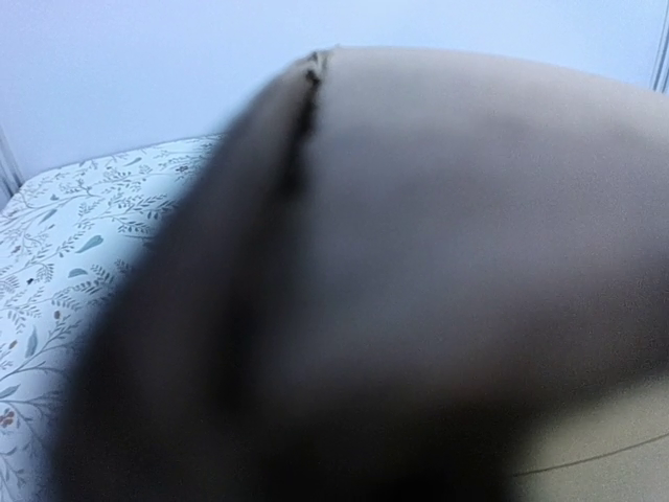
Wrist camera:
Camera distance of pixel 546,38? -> 418 millimetres
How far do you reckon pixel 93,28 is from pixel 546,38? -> 643 millimetres
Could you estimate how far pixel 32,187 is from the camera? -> 394 millimetres
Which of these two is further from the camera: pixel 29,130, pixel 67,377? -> pixel 29,130
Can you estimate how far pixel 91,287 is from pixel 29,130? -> 352 millimetres
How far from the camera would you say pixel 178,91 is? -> 412 millimetres
